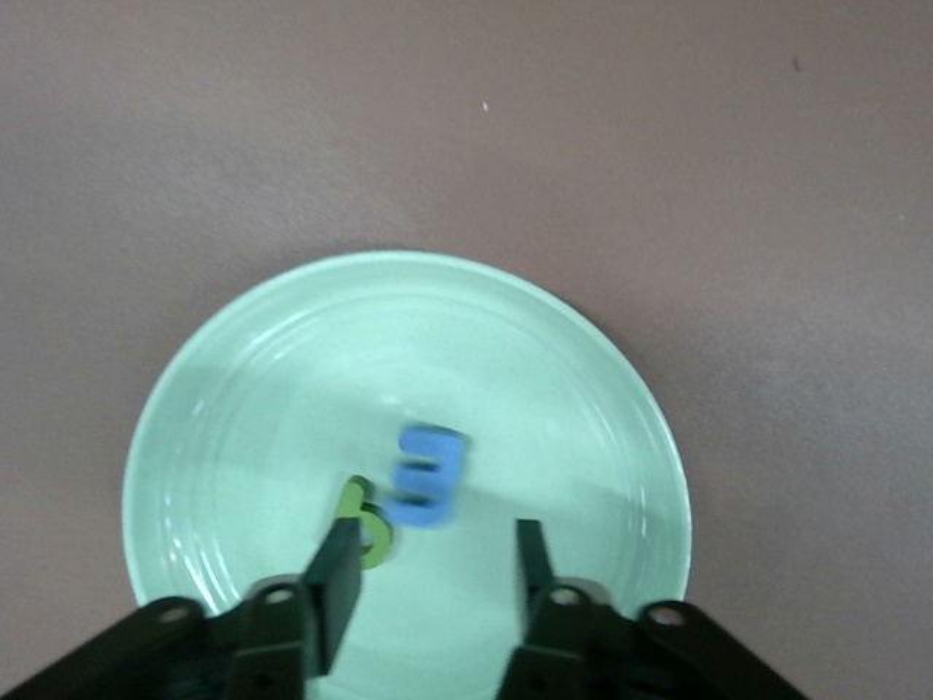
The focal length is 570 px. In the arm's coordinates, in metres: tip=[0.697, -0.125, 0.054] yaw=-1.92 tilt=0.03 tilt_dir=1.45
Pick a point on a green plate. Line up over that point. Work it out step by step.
Green plate: at (286, 400)
Where the gripper would land: (448, 506)
Error right in the image ≈ -0.061 m
Error up in the image ≈ 0.042 m
Image right, in the arm's axes = (cos(yaw), sin(yaw)) = (cos(-1.92), sin(-1.92)) = (-0.342, -0.940)
Image up, in the arm's axes = (-sin(yaw), cos(yaw)) = (0.940, -0.342)
Move = error right × image right + error up × image up = -0.061 × (-0.342, -0.940) + 0.042 × (0.940, -0.342) = (0.060, 0.043) m
New position = tip + move = (0.697, -0.125) + (0.060, 0.043) = (0.757, -0.082) m
Length of the move = √(0.060² + 0.043²) = 0.074 m
Lined up before the move (within 0.02 m)? 0.074 ≥ 0.02, so no
